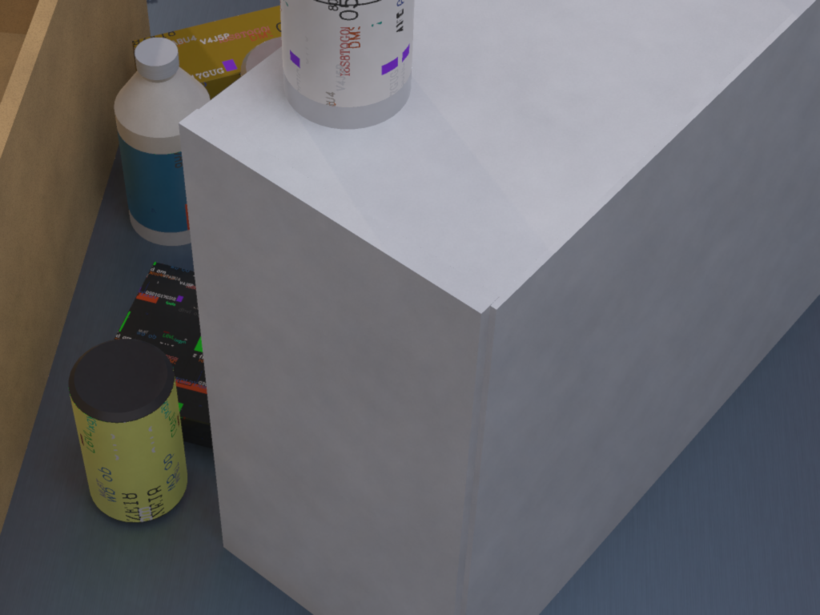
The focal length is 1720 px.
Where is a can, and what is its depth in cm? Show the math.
Position in the image: (129, 429)
Edge pixels: (79, 440), (179, 420)
Size in pixels = √((179 − 79)² + (440 − 420)²) = 102 px
Physical size ≈ 6.4 cm
Distance = focal length × physical size ÷ size in pixels = 1720 × 6.4 ÷ 102 = 107.9 cm
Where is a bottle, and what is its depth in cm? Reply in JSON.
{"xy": [156, 141], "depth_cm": 122.7}
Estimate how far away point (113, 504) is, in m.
1.136
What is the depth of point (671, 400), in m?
1.107
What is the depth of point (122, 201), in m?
1.341
